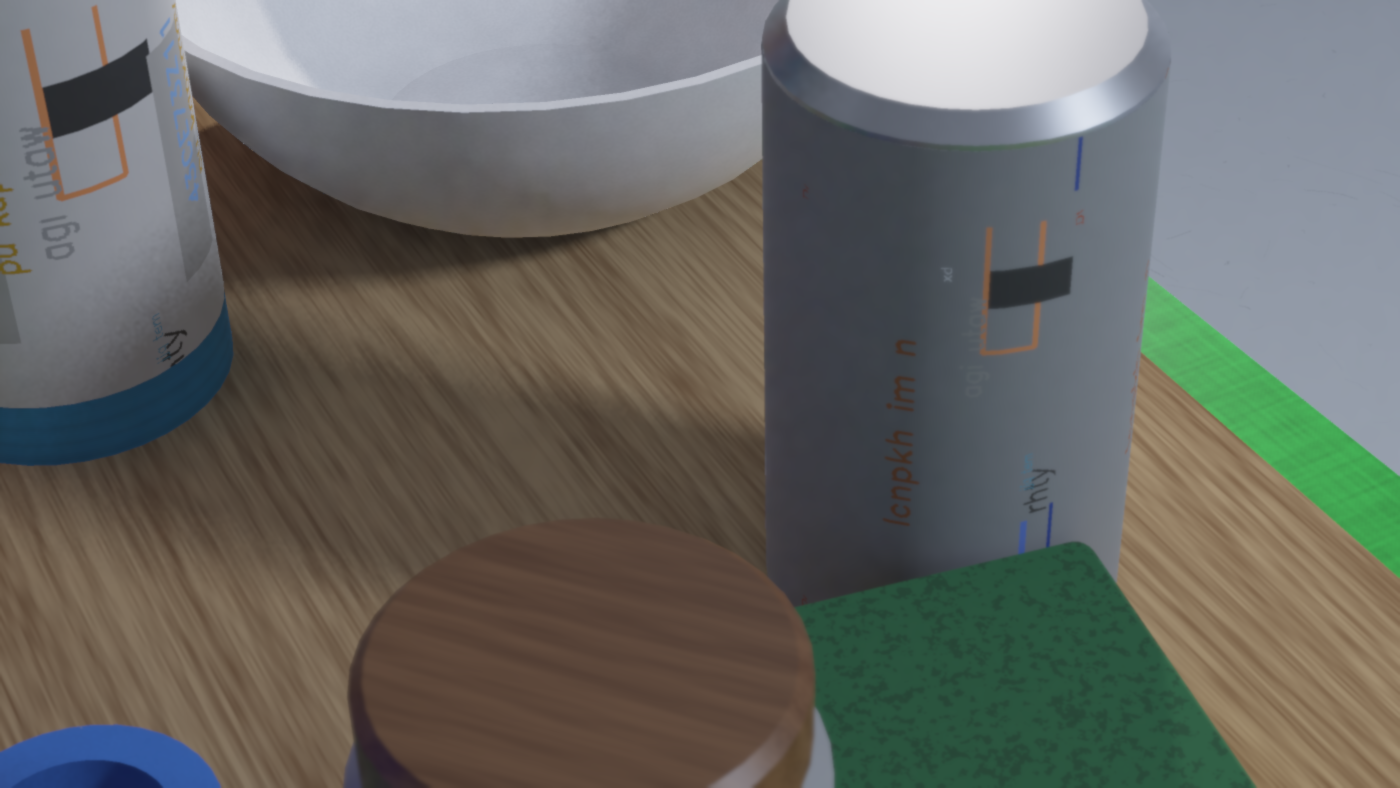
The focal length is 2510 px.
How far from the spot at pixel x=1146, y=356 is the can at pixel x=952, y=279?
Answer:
151 millimeters
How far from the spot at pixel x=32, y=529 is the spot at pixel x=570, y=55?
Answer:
203 millimeters
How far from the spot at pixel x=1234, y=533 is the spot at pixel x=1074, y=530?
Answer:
65 millimeters
